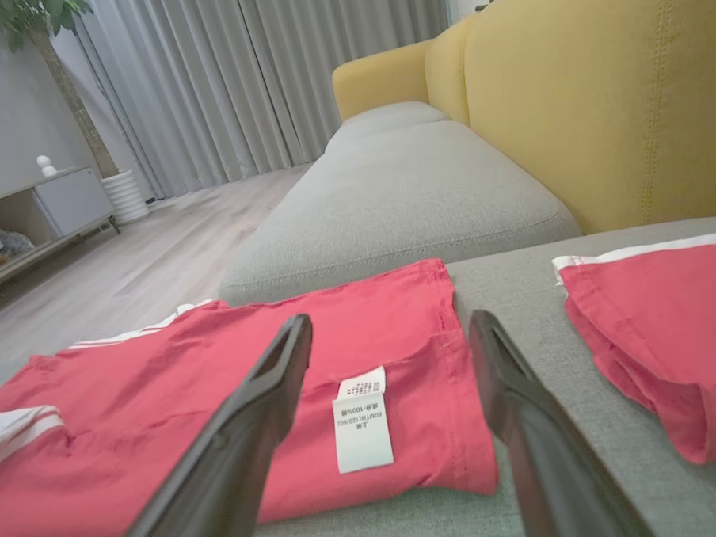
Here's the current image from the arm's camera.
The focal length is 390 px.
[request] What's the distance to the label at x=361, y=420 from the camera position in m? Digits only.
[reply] 0.188
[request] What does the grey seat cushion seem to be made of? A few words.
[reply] Woven fabric
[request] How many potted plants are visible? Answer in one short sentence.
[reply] There is one potted plant.
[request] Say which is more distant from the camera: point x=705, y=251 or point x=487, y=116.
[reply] point x=487, y=116
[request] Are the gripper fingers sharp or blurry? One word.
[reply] Blurry
